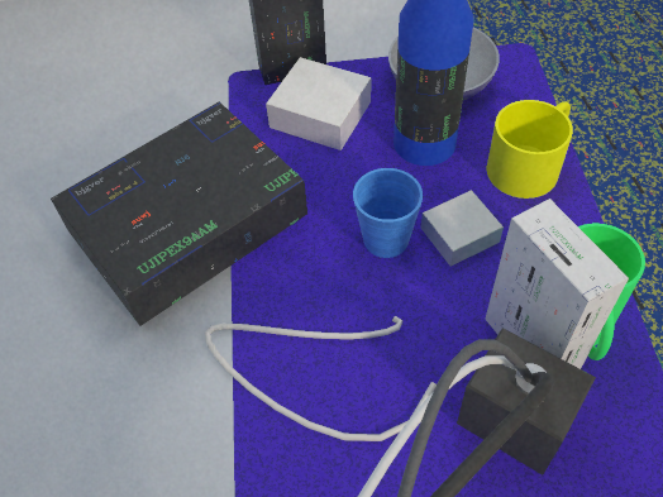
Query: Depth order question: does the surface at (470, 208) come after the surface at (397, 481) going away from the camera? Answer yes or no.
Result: yes
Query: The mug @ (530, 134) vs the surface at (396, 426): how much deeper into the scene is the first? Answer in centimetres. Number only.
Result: 17.9
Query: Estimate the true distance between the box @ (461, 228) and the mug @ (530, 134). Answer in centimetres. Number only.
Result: 16.9
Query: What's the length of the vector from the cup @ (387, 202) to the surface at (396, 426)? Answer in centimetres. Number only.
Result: 24.5
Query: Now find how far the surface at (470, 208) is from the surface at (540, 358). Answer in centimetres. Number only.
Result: 21.8
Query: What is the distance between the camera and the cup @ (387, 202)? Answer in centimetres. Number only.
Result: 80.9
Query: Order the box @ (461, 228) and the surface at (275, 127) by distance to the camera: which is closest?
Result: box @ (461, 228)
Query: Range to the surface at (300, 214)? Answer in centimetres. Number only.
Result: 83.5
